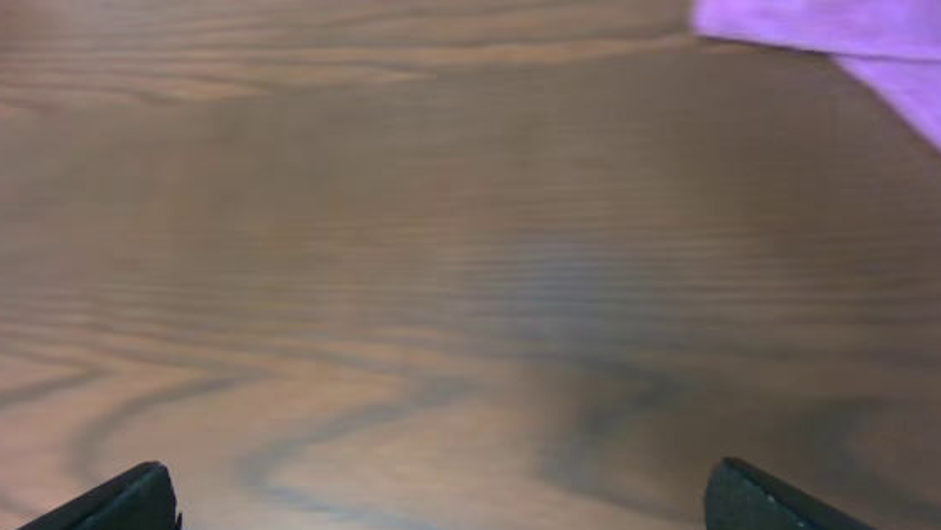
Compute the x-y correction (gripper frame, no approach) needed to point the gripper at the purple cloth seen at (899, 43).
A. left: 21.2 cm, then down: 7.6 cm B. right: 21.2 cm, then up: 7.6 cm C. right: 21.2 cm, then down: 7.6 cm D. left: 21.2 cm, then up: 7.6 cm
B.
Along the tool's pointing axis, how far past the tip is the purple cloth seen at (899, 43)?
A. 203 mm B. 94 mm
A.
